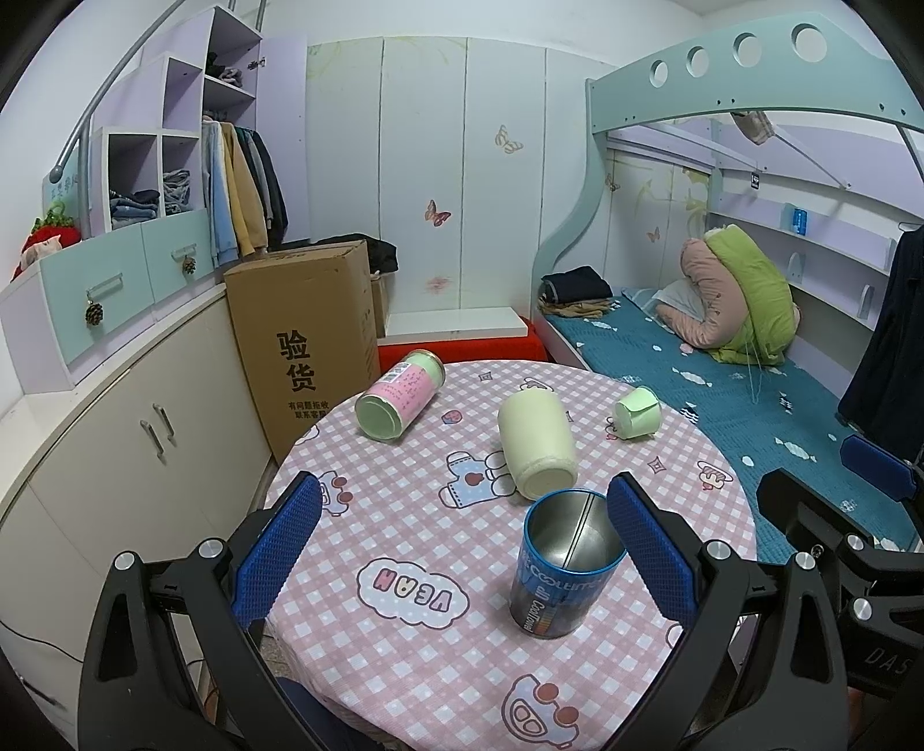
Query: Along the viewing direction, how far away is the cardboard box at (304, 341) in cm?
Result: 106.9 centimetres
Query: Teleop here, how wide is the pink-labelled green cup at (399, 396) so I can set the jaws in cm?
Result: 6.6 centimetres
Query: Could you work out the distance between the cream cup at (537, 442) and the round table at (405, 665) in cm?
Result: 23.3 centimetres
